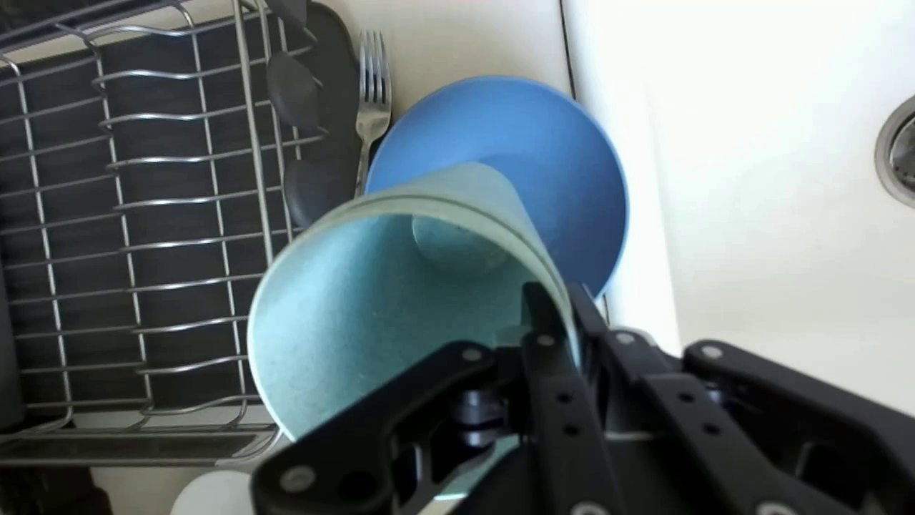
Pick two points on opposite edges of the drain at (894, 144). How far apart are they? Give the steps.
True size ≈ 8.0 cm
Edge pixels: (894, 110), (894, 197)
Apparent size = 197 - 110 = 87 px
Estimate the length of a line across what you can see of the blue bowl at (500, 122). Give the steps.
True size ≈ 15.3 cm
Edge pixels: (404, 115), (626, 215)
Apparent size = sqrt((626 - 404)^2 + (215 - 115)^2) = 243 px
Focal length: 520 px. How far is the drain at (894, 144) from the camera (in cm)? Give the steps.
Depth = focal length * true size / apparent size = 520 * 8.0 / 87 = 47.8 cm
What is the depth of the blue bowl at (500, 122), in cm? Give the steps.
Depth = focal length * true size / apparent size = 520 * 15.3 / 243 = 32.7 cm
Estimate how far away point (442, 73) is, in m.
0.395
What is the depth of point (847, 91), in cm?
48.7
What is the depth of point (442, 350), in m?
0.124
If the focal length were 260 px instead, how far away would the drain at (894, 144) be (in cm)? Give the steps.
Depth = focal length * true size / apparent size = 260 * 8.0 / 87 = 23.9 cm
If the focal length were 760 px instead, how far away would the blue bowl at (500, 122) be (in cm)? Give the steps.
Depth = focal length * true size / apparent size = 760 * 15.3 / 243 = 47.9 cm
